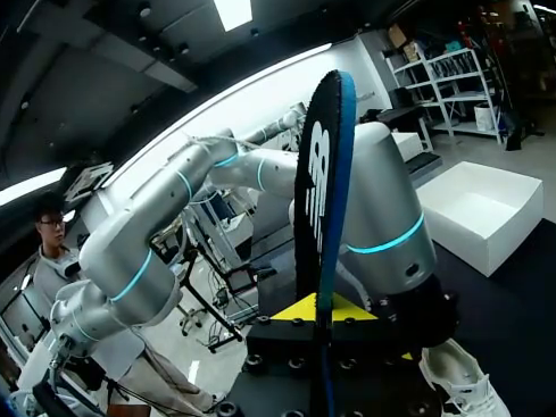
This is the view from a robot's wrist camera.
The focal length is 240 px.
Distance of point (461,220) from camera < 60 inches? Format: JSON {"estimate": true}
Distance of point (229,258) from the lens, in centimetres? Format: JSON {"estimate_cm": 216}
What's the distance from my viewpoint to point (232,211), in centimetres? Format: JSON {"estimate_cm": 385}
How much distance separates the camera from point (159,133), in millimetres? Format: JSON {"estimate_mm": 4373}
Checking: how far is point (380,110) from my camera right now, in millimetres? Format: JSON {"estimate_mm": 4232}
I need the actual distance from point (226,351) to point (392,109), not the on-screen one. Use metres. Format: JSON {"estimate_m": 4.46}
